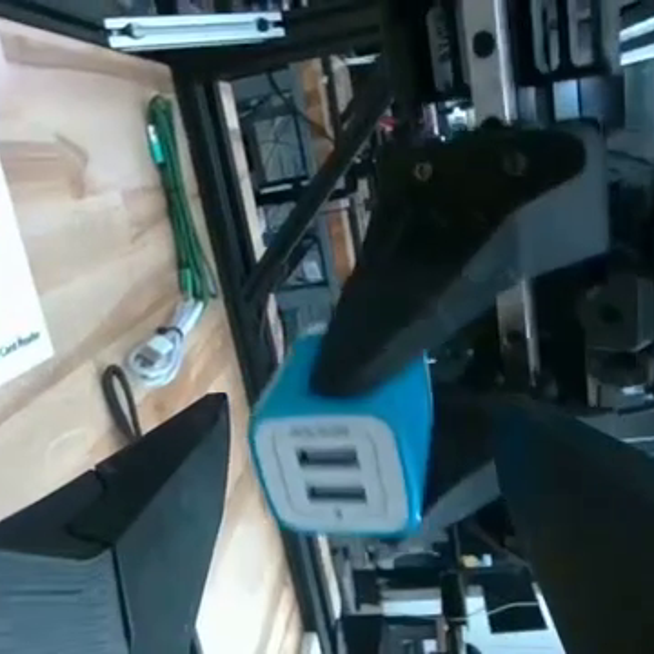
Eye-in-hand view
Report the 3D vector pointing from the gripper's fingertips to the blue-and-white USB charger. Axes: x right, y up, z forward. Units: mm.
(-6, -5, 1)
